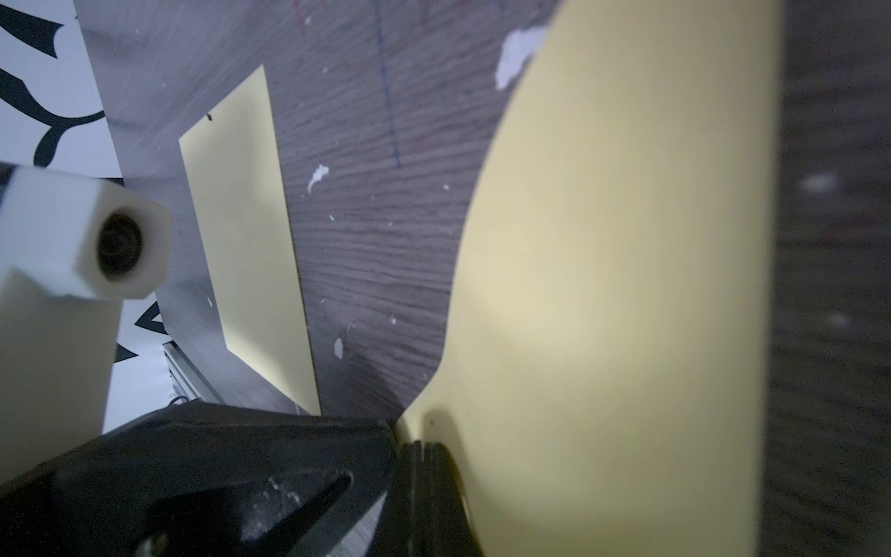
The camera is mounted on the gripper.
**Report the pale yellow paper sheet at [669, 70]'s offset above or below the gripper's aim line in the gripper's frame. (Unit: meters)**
Up: 0.093 m

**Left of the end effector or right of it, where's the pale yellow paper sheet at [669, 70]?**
Right

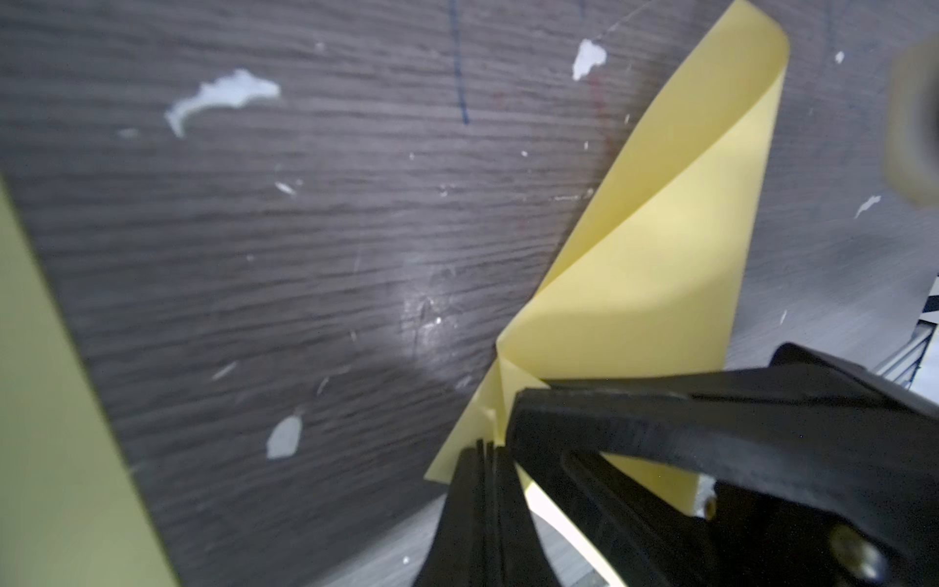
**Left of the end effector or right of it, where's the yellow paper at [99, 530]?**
Left

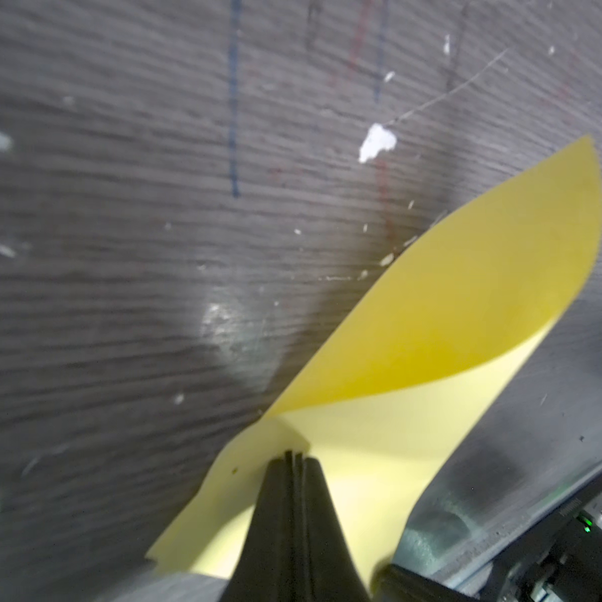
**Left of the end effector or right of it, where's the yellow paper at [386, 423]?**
Right

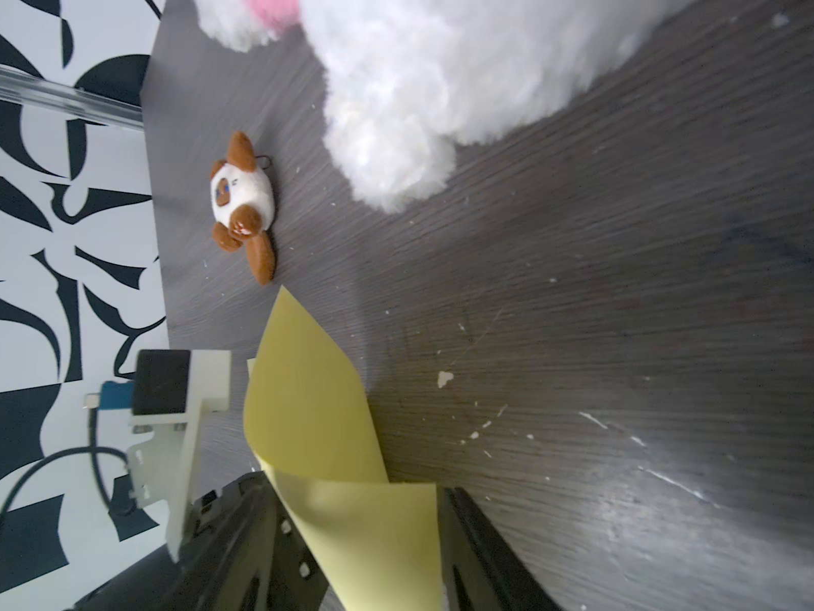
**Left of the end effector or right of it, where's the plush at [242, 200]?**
Left

